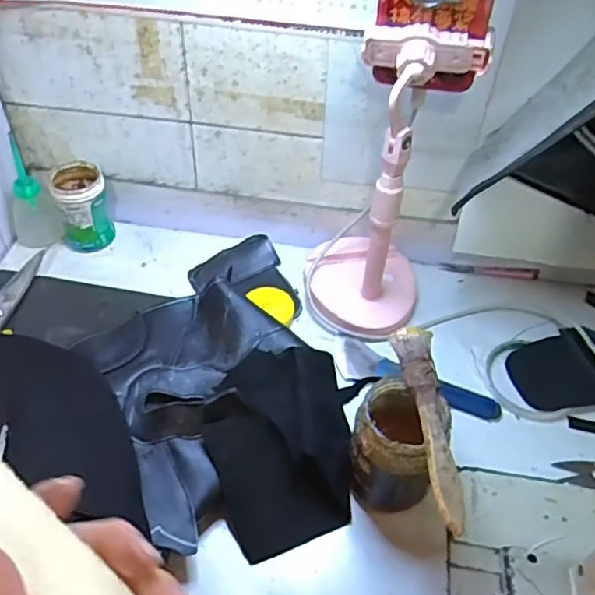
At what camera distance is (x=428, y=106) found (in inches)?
21.73

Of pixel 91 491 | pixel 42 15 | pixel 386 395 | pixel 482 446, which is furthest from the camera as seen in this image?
pixel 42 15

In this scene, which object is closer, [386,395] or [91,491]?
[91,491]

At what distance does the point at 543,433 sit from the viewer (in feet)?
1.648

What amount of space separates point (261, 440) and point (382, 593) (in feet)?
0.443

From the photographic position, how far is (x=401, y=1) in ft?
1.362

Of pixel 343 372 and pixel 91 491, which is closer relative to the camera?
pixel 91 491

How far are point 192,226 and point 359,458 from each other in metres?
0.361

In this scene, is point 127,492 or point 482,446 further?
point 482,446

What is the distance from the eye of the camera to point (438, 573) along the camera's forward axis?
42.9 cm

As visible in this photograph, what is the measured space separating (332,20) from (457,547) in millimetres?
427

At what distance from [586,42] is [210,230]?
402 millimetres

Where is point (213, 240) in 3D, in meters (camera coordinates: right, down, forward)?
(-0.093, -0.063, 0.670)

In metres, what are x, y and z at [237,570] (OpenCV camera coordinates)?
(-0.042, 0.193, 0.429)

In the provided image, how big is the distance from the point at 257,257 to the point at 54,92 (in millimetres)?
258

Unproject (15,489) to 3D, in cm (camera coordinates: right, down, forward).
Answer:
(-10.2, 7.0, 22.0)

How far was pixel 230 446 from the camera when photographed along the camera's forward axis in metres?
0.453

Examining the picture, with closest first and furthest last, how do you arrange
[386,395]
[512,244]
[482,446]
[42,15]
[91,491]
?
[91,491]
[386,395]
[482,446]
[42,15]
[512,244]

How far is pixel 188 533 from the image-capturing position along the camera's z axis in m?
0.417

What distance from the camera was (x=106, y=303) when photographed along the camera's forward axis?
556 millimetres

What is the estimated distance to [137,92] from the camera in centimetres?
58.8

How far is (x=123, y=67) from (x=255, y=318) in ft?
0.891

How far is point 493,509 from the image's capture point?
460 mm
